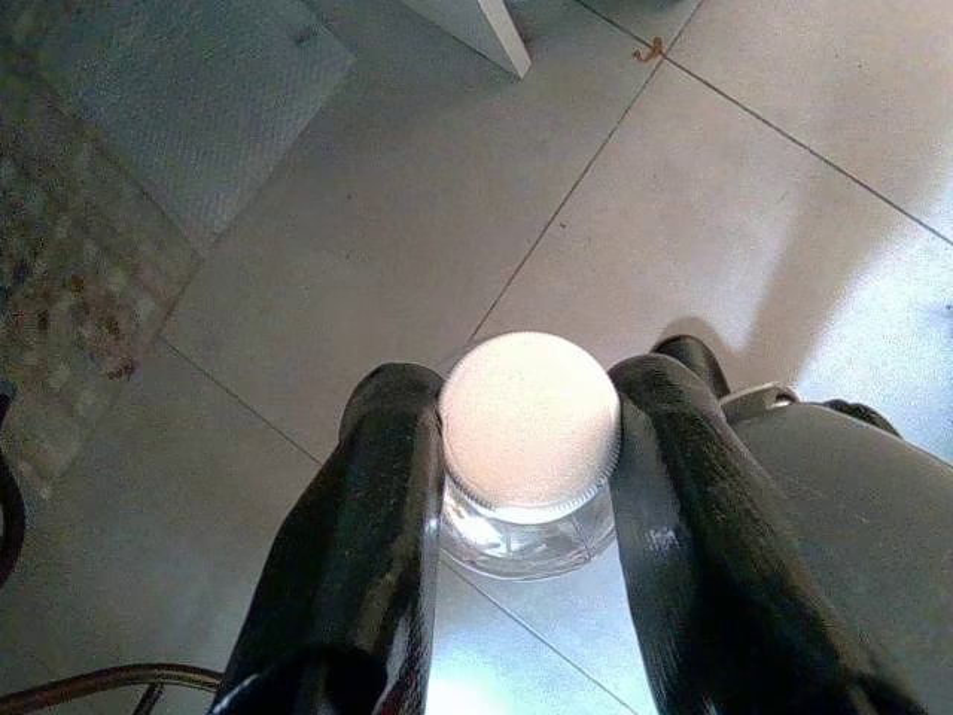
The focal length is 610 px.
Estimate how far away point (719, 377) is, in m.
0.612
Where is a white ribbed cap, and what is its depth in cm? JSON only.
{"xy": [527, 401], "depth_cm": 9.1}
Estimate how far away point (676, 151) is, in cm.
60.7
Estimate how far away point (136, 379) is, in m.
0.849
